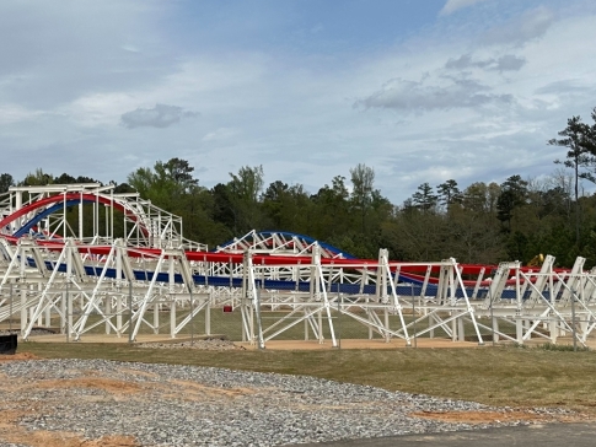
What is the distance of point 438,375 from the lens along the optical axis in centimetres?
2026

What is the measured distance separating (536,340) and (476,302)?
341 cm

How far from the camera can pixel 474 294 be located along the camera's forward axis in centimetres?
3576

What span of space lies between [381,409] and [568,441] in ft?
12.2

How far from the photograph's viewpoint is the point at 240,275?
3488 centimetres

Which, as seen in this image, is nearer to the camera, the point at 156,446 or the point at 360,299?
the point at 156,446

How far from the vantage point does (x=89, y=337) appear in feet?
106

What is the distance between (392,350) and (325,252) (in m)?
16.5

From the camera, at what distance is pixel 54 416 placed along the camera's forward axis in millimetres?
12468

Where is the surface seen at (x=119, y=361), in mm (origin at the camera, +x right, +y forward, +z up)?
(-4761, 22435, -3698)

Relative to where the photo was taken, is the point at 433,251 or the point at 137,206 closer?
the point at 137,206

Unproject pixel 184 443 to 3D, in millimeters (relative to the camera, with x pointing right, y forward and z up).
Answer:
(-1440, 10733, -2803)

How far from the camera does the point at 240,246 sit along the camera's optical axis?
1936 inches

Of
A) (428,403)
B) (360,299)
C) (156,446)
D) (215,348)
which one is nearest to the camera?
(156,446)

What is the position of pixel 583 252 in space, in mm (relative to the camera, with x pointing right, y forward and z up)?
(26176, 82287, -2734)

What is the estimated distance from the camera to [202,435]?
37.3 feet

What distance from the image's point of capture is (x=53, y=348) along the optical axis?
87.4ft

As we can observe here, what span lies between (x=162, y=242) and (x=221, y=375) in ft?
66.5

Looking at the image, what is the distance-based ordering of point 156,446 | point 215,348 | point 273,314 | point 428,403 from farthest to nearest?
1. point 273,314
2. point 215,348
3. point 428,403
4. point 156,446

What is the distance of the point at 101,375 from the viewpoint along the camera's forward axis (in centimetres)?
1831

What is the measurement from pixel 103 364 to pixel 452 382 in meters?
8.42

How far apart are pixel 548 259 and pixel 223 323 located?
1794 cm

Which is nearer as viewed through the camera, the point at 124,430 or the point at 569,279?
the point at 124,430
